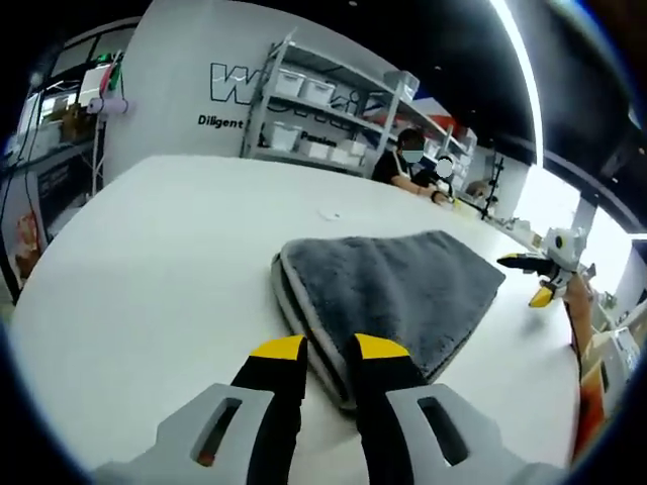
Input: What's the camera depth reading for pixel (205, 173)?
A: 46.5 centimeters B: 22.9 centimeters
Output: A
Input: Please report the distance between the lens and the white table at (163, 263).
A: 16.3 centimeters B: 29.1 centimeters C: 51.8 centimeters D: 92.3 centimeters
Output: A
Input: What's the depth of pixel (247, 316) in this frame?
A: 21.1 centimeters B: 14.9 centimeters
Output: B
